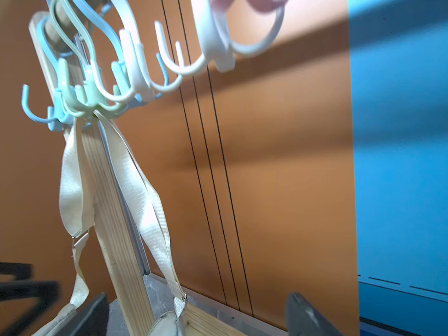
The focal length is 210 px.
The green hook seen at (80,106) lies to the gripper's left.
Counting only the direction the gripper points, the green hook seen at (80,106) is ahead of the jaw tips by 0.189 meters.
